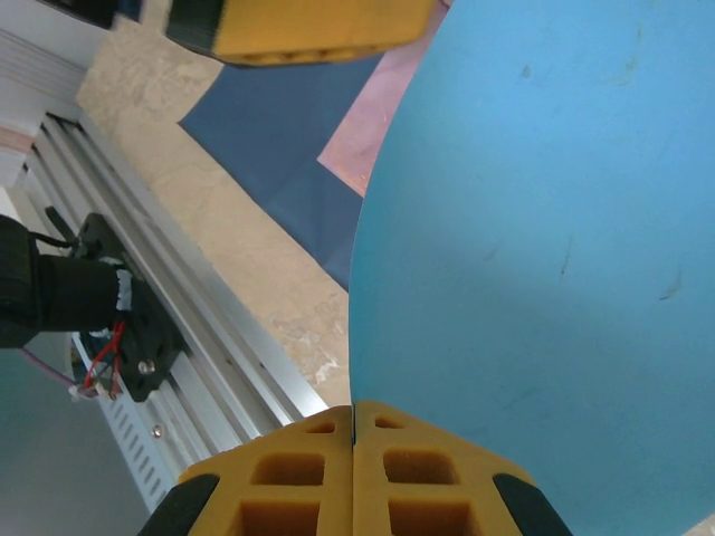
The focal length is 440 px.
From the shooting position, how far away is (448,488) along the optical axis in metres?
0.061

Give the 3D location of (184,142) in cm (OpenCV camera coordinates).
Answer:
(-14.7, -10.7, 37.9)

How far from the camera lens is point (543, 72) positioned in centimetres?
14.2

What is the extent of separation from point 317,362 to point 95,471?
0.885ft

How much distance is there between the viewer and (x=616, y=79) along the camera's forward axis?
0.138m

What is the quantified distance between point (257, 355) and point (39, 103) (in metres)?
0.487

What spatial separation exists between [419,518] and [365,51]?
12.1 cm

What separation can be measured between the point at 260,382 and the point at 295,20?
0.765 feet

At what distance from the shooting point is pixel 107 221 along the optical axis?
0.426m

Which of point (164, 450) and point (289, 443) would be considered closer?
point (289, 443)

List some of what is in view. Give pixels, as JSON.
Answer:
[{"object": "paper", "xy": [537, 225]}]

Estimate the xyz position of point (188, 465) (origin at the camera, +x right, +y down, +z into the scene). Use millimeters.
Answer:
(-123, 148, 323)

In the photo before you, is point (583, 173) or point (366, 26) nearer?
point (366, 26)

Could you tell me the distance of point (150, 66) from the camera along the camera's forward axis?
1.410 ft

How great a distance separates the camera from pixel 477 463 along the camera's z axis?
0.219 ft

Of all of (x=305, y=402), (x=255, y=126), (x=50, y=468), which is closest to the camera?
(x=305, y=402)

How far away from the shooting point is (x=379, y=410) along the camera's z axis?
8.7 cm

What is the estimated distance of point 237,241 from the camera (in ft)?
1.068
